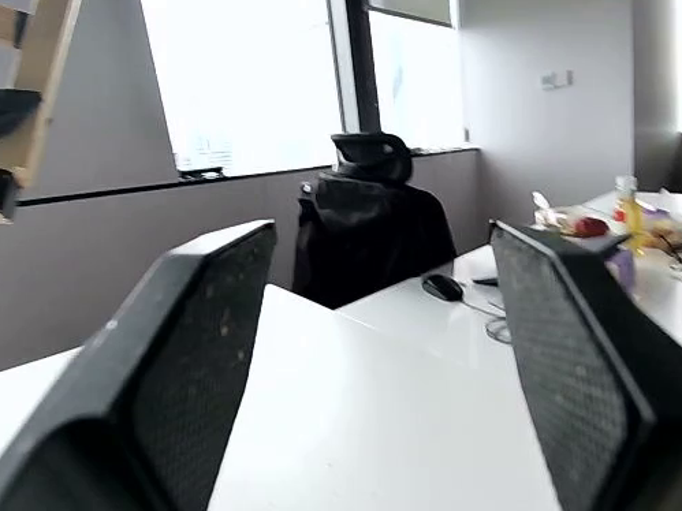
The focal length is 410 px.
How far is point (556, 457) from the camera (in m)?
0.07
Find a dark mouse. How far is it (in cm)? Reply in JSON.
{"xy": [439, 286], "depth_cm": 87.5}
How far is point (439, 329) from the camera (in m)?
0.73
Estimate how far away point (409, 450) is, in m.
0.46
